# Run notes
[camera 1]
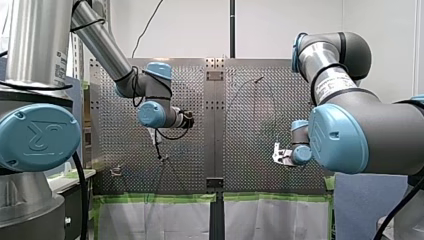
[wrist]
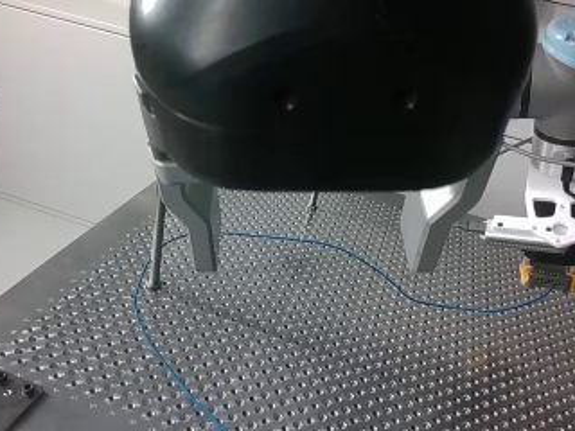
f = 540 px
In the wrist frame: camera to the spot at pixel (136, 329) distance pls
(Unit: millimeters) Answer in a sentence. The camera is separated from the spot at pixel (136, 329) by 590 millimeters.
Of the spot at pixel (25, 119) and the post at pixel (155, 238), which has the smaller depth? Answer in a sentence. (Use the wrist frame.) The spot at pixel (25, 119) and the post at pixel (155, 238) differ in depth, and the closer of them is the post at pixel (155, 238).
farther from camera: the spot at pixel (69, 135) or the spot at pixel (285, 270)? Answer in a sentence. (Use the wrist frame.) Of the pair the spot at pixel (69, 135) and the spot at pixel (285, 270), the one farther out is the spot at pixel (69, 135).
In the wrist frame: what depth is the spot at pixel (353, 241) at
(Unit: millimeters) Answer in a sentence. The spot at pixel (353, 241) has a depth from the camera of 845 millimeters.
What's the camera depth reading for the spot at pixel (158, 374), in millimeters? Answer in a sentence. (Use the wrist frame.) The spot at pixel (158, 374) has a depth from the camera of 543 millimeters.
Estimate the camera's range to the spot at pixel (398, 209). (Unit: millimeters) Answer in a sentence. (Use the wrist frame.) In camera coordinates, the spot at pixel (398, 209) has a depth of 976 millimeters.
